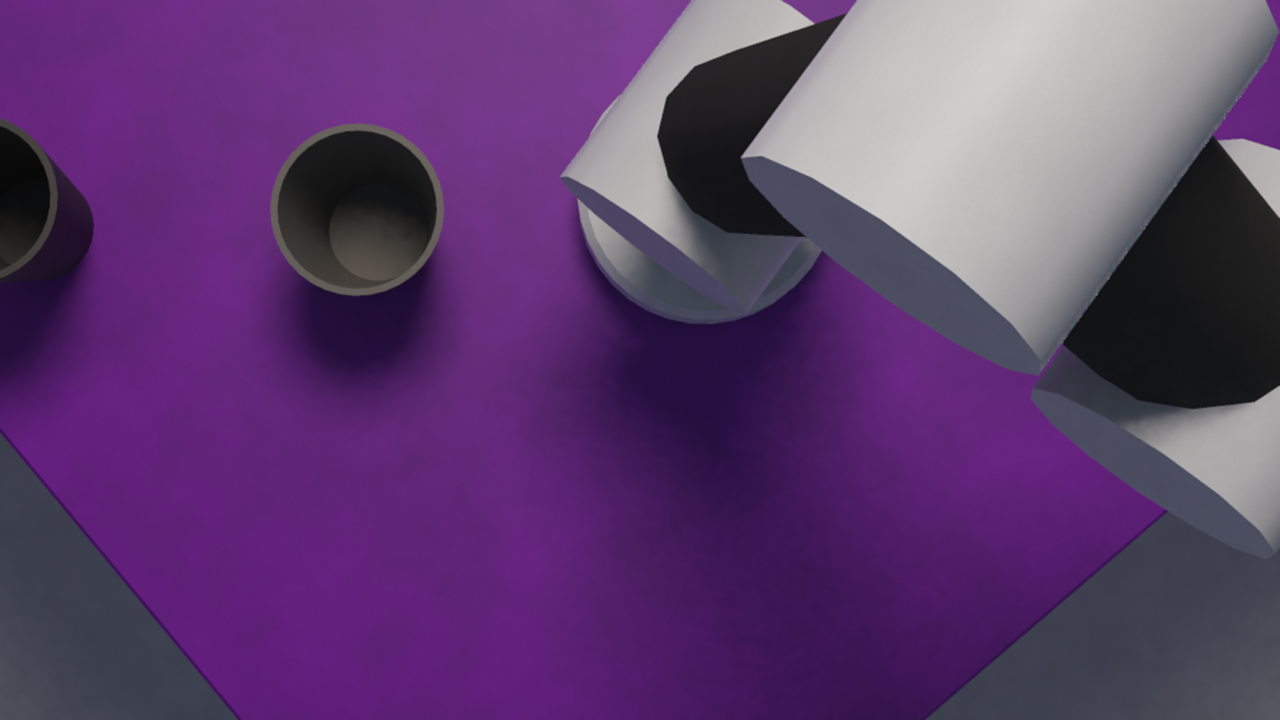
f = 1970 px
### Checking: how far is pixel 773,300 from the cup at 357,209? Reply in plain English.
approx 0.203 metres

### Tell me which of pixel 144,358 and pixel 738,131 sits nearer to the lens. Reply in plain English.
Closer: pixel 738,131

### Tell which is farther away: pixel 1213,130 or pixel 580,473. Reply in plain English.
Probably pixel 580,473.

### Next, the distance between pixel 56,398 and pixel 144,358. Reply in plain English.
About 0.045 metres apart.

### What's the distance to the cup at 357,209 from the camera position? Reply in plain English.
Roughly 0.939 metres.

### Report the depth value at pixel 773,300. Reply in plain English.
Its depth is about 0.915 metres.

